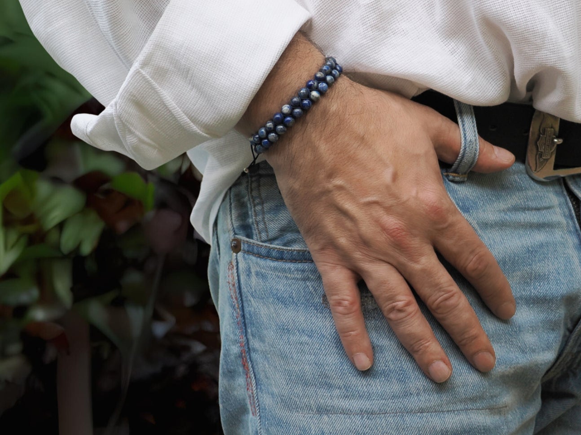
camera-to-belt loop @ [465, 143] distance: 51.6 cm
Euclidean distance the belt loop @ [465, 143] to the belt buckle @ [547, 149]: 6.2 cm
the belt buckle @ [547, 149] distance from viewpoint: 54.5 cm
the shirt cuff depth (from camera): 48.1 cm
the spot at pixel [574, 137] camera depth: 54.9 cm
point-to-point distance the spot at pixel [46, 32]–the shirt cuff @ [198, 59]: 9.6 cm
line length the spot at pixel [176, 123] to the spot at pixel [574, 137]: 24.1 cm
